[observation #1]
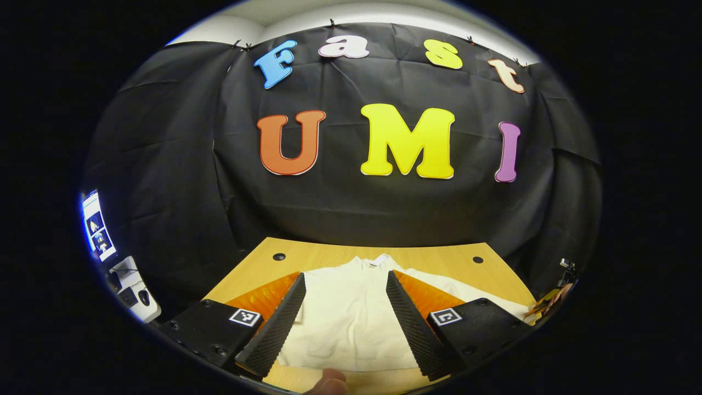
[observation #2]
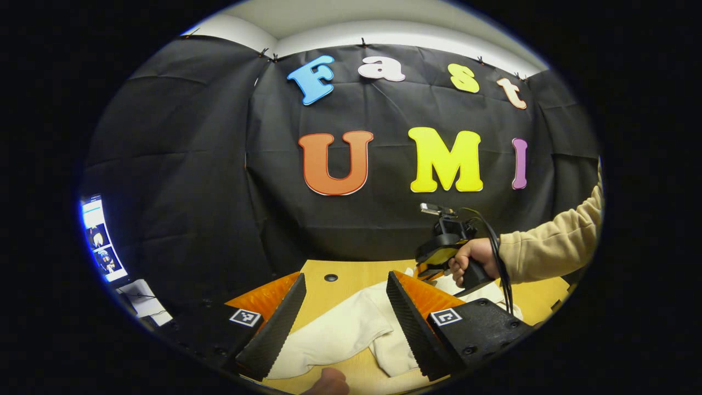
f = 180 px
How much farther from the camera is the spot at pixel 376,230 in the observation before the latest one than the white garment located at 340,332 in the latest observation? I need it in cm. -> 37cm.
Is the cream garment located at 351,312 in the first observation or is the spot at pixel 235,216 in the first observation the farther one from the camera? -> The spot at pixel 235,216 in the first observation.
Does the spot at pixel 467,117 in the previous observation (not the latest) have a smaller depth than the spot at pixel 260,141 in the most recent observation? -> Yes.
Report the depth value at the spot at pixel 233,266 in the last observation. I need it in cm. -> 62cm.
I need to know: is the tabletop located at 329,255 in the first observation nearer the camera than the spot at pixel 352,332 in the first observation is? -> No.
